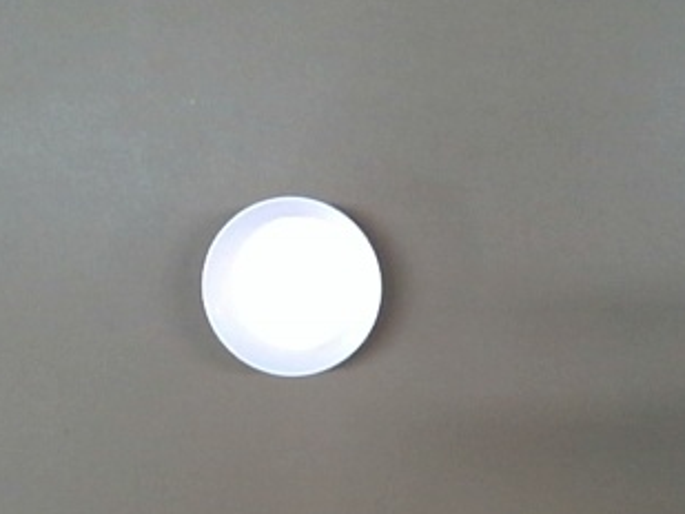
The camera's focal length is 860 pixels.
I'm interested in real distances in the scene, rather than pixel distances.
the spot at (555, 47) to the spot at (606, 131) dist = 6.7 cm.
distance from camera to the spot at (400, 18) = 60.5 cm.
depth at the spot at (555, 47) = 60.1 cm.
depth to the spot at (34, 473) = 63.2 cm.
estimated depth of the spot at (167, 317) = 62.3 cm.
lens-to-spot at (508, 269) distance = 61.0 cm.
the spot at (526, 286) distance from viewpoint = 60.9 cm.
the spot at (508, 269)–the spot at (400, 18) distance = 18.7 cm.
